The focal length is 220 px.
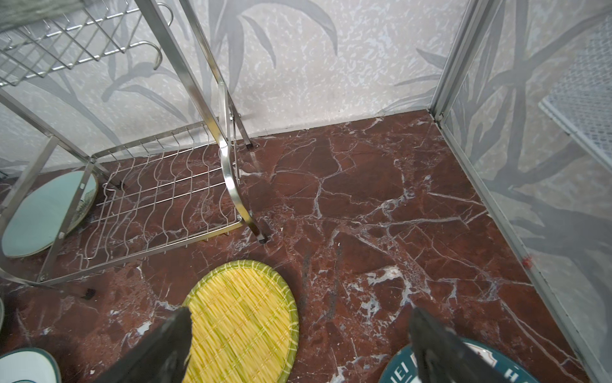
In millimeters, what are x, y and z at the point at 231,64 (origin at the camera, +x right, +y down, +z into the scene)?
(-153, -241, 437)

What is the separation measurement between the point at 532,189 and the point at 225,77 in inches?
22.78

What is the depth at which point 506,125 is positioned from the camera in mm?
382

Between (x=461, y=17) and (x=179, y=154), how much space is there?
2.104 ft

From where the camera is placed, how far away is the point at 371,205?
39.4 centimetres

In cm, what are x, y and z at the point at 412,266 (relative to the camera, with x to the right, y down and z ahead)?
(15.8, 10.6, 33.0)

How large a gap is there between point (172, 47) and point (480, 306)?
1.488 feet

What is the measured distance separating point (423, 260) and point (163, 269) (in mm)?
432

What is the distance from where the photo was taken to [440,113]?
1.678 ft

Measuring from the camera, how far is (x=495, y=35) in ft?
1.260

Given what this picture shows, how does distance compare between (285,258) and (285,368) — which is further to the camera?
(285,258)

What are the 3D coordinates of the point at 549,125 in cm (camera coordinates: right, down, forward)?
(34.0, -8.6, 31.9)

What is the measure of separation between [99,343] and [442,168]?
0.634m

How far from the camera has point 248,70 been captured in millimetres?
450

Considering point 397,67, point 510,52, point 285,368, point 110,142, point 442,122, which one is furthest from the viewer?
point 110,142

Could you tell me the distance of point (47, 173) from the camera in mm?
555

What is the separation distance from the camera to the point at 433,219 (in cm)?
36.7

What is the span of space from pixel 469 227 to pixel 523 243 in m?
0.073

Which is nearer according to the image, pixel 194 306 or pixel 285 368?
pixel 285 368

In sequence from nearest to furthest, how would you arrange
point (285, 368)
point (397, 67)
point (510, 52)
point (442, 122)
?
point (285, 368) < point (510, 52) < point (397, 67) < point (442, 122)

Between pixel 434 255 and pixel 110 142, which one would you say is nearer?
pixel 434 255

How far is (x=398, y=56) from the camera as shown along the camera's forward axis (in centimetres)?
45.2

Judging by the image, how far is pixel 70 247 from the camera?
1.363 feet
